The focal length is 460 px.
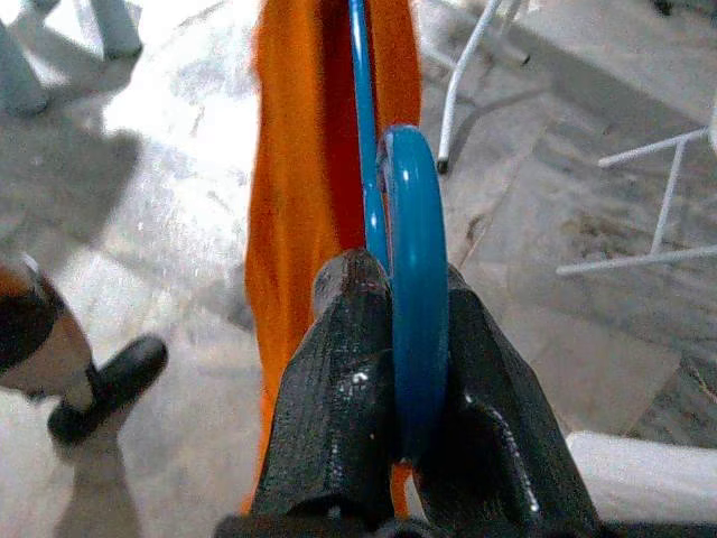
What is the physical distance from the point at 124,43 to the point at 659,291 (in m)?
1.306

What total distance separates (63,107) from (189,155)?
0.279 m

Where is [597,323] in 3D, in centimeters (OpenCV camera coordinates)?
(49.5, 12.4, 93.9)

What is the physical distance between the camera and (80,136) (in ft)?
3.000

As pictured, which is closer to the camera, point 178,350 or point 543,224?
point 178,350

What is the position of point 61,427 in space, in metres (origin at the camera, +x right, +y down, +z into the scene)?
(-0.424, 0.234, 0.647)

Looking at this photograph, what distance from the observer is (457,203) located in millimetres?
1015

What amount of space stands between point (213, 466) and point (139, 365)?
0.631ft

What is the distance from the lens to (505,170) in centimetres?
109.1

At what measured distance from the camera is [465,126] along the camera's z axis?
113.9 centimetres

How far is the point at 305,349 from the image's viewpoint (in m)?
0.067

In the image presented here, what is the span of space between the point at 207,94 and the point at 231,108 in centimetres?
6.4

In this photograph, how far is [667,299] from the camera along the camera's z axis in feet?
3.284

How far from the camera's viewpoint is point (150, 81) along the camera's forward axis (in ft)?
3.311

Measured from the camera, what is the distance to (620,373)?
898 millimetres

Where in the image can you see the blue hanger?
(415, 270)

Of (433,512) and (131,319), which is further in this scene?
(131,319)

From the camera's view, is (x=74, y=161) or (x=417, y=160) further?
(x=74, y=161)
